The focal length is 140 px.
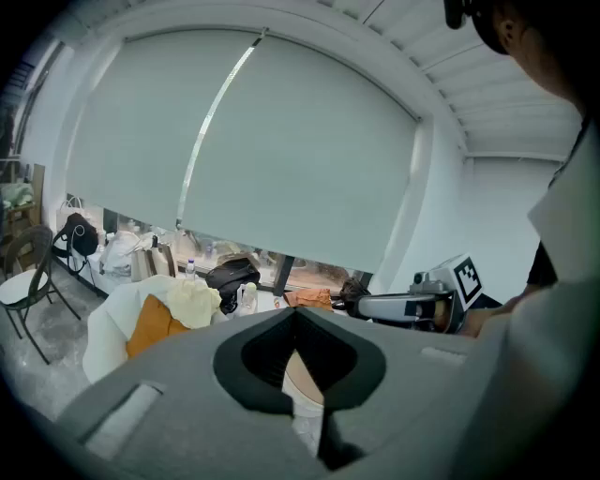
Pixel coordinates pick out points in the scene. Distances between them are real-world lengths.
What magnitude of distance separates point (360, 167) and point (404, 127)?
817 mm

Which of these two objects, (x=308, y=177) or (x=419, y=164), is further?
(x=419, y=164)

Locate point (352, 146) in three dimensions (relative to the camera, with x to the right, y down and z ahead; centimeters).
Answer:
(43.7, -72.1, 96.9)

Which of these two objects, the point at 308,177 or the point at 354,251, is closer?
the point at 308,177

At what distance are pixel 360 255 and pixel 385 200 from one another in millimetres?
562

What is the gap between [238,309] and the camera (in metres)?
0.856

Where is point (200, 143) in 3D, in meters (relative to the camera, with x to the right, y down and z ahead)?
(-0.628, -0.613, 0.721)

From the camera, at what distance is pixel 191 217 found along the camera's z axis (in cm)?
82.5

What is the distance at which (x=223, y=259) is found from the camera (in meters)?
1.298

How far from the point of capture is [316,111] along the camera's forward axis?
0.841 meters

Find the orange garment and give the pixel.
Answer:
(151, 322)

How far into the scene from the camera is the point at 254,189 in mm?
887

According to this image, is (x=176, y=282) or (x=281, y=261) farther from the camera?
(x=281, y=261)

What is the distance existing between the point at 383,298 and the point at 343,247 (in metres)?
1.030

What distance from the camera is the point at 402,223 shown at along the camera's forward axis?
1.185 m

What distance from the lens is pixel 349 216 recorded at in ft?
3.606

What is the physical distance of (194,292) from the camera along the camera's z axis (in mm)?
627

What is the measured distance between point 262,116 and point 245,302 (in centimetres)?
127.6
